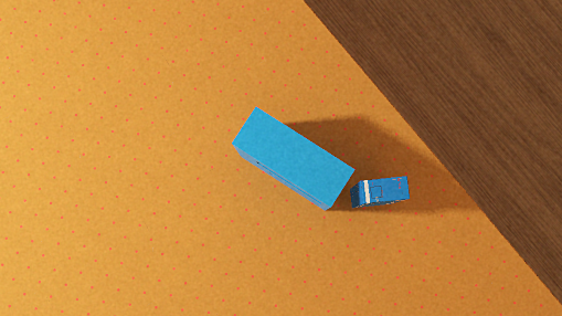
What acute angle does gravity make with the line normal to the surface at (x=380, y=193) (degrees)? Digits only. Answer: 0
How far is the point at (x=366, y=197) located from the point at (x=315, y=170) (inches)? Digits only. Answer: 3
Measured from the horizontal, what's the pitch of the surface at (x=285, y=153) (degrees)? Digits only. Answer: 0
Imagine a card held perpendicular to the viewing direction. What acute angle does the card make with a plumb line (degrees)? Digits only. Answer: 83
